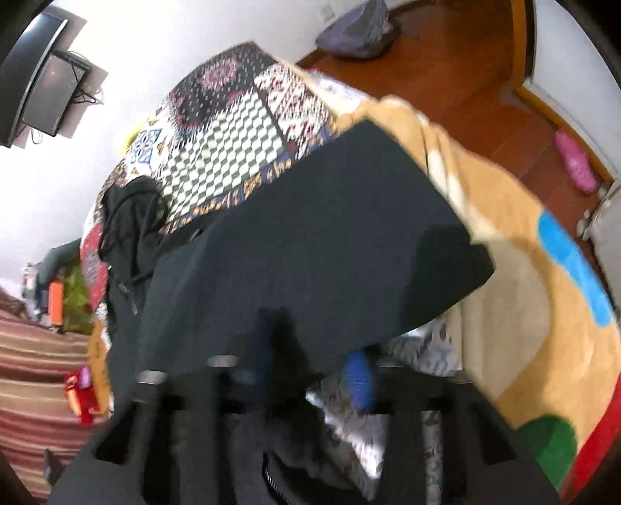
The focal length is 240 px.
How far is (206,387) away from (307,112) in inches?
12.26

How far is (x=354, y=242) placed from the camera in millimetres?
114

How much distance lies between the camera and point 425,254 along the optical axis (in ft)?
0.32

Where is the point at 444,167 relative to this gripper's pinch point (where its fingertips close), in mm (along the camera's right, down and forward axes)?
(107, -105, 21)

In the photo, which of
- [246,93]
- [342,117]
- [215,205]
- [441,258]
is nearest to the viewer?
[441,258]

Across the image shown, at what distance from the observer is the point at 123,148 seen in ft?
3.14

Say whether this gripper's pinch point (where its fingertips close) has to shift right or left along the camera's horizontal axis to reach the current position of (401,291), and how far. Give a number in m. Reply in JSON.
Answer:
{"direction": "right", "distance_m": 0.042}

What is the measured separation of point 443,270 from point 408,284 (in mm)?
18

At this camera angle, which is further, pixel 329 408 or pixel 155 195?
pixel 155 195

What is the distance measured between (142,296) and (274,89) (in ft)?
1.25

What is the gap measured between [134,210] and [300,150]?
0.30 metres

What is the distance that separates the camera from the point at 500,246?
0.389ft

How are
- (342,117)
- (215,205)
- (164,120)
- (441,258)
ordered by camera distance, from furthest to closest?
(164,120) > (215,205) > (342,117) > (441,258)

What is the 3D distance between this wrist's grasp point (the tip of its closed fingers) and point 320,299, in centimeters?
2.5

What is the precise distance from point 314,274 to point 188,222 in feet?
0.77

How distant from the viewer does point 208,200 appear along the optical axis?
0.32 meters

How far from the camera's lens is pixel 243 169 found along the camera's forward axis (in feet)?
1.01

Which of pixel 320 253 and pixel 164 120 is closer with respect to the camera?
pixel 320 253

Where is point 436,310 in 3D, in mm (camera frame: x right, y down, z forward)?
(58, 23, 91)

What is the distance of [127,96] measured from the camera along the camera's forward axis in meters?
0.75

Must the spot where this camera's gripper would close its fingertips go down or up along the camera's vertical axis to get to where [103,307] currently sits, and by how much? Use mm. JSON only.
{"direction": "down", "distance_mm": 95}

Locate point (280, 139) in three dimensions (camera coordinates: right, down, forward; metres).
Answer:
(-0.030, -0.154, 0.285)

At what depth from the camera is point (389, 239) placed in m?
0.11

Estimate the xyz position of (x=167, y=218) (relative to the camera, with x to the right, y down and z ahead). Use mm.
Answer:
(-220, -64, 343)

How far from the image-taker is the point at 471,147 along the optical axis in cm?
60.3

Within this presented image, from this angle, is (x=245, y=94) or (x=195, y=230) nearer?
(x=195, y=230)

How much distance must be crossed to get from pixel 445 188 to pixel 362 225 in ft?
0.28
